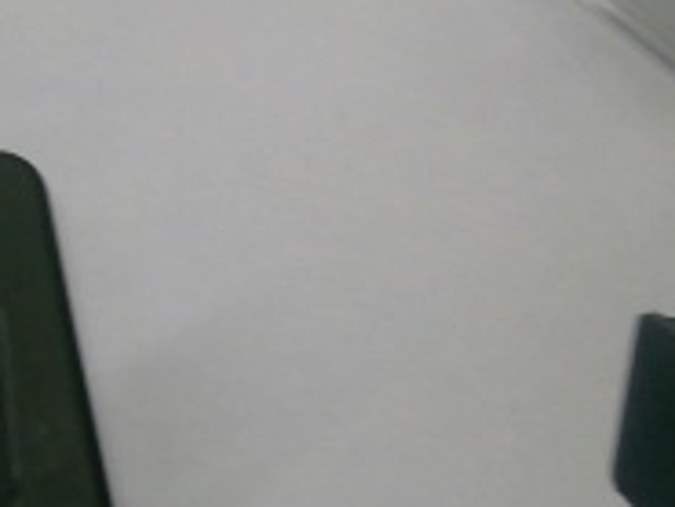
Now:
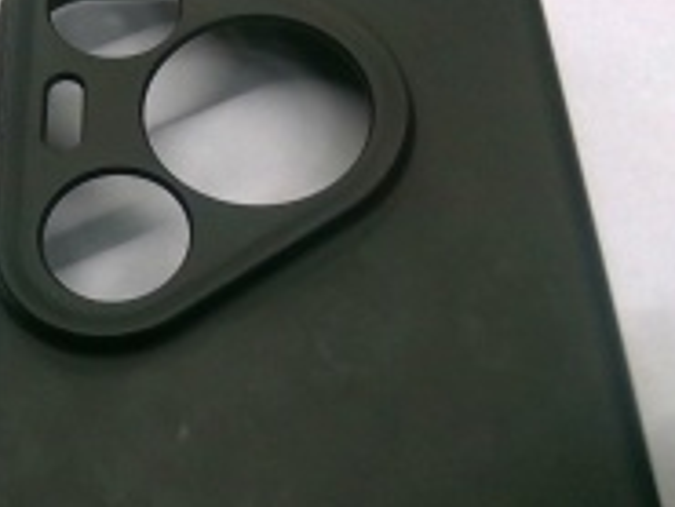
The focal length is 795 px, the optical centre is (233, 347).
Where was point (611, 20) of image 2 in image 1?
[95, 197]
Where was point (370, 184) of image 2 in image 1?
out of view
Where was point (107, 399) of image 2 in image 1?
out of view
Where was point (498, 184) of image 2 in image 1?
[14, 291]
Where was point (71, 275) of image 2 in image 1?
out of view
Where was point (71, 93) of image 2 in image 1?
out of view
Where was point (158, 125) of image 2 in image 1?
out of view
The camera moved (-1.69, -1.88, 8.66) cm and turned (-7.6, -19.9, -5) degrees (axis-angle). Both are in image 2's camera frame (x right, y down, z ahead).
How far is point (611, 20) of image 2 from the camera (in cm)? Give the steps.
Match in image 1: (95, 197)
Lens distortion: small
Without the rotation = (95, 197) rotated by (7.6, 19.9, 5) degrees = (393, 83)
Parallax in x = 393 − 611 = -218 px
Pixels from centre = 393 − 233 = 160 px
Depth = (focal length × move right − pixels from centre × move ahead) ÷ parallax = (795 × (-1.69) − 160 × 8.66) ÷ (-218) = (-1343.55 − 1385.6) ÷ (-218) = -2729.15 ÷ (-218) = 12.5 cm
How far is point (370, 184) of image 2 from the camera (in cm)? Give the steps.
Match in image 1: out of view, so can't triangulate
Depth by eye ≈ 9.8 cm
